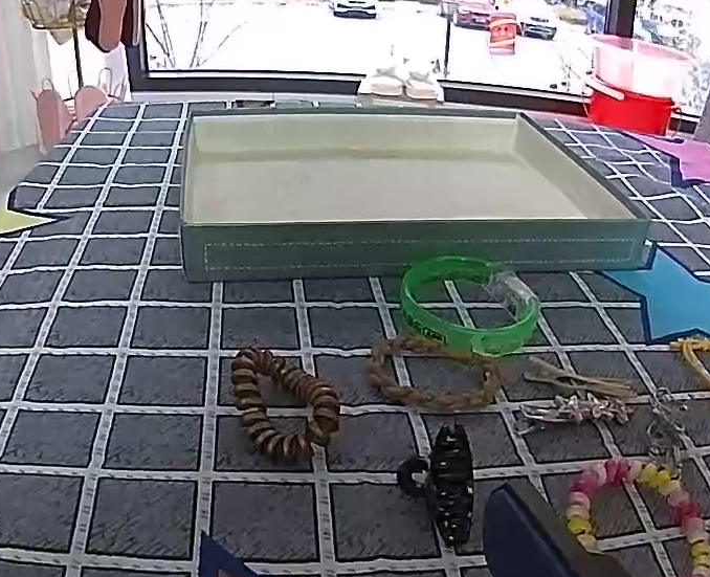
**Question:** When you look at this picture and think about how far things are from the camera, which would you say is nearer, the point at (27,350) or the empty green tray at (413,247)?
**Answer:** point at (27,350)

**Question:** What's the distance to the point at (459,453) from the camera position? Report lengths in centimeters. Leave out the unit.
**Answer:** 22.4

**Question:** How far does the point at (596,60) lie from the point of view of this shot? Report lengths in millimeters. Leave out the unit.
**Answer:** 1971

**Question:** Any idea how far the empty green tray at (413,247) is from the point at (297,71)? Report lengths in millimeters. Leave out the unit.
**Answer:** 1999

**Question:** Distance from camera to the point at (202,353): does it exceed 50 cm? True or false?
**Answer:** False

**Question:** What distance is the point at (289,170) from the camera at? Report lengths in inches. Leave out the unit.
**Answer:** 18.8

